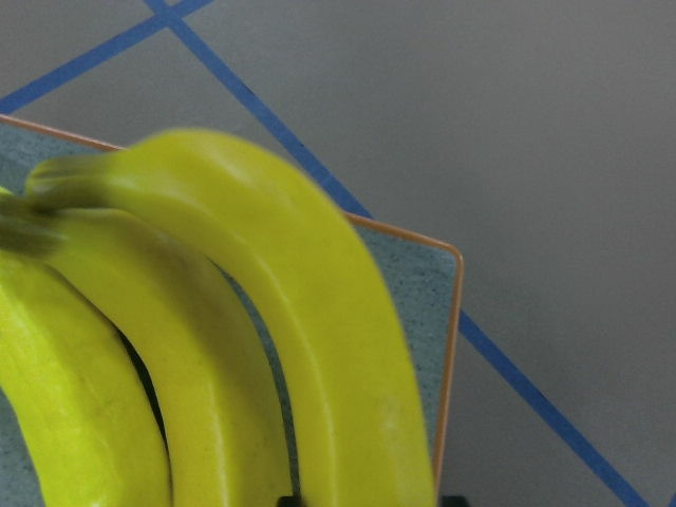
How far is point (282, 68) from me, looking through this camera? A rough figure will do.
12in

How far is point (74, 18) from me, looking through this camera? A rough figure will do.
11in

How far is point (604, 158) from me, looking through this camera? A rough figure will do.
13in

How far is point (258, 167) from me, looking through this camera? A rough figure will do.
5in

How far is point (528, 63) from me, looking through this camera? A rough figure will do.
13in

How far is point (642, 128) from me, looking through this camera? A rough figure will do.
14in

